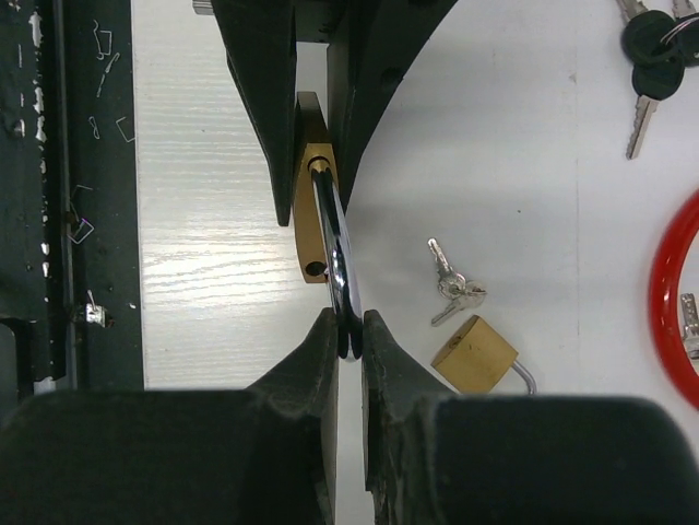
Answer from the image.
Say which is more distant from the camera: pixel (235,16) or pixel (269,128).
pixel (269,128)
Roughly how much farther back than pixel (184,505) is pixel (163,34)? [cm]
18.8 cm
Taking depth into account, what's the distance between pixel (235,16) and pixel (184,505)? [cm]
11.3 cm
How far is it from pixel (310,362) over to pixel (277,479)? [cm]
5.2 cm
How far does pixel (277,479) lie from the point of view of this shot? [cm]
4.3 cm
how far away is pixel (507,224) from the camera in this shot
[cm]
23.5 cm
